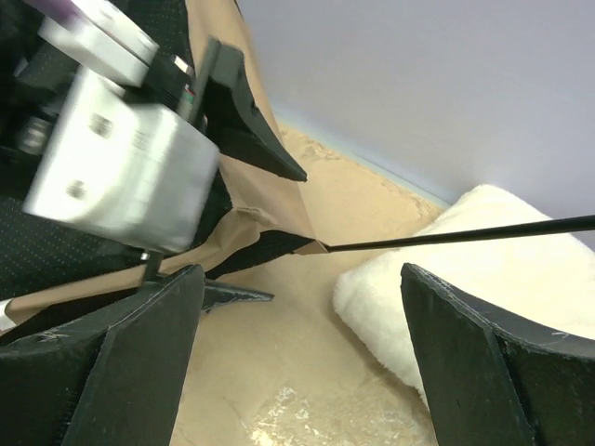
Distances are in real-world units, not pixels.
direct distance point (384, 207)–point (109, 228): 0.585 metres
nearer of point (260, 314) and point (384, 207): Point (260, 314)
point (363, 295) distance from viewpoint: 0.467 metres
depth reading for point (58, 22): 0.095 metres
